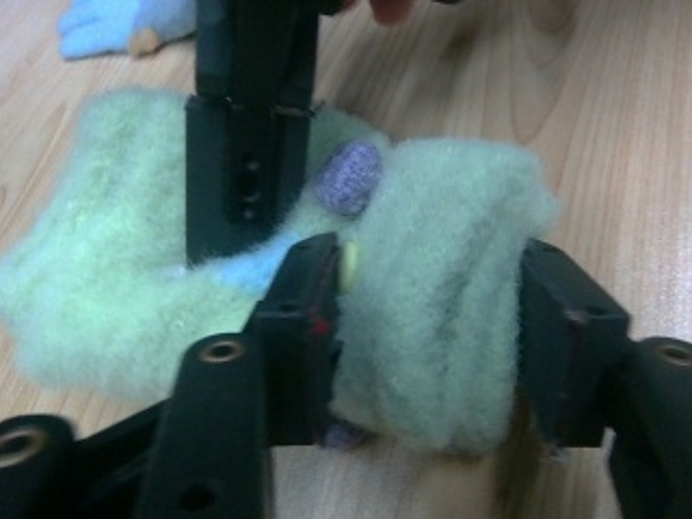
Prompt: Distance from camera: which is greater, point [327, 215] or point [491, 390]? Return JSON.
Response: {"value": "point [327, 215]"}

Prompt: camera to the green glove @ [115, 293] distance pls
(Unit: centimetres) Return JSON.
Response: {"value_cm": 9.7}

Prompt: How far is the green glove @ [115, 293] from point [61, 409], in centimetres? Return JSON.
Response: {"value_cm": 7.0}

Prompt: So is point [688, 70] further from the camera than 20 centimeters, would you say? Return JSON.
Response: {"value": false}

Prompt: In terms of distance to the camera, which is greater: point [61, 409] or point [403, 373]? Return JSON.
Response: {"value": "point [61, 409]"}

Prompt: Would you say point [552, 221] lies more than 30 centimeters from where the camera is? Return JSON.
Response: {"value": false}

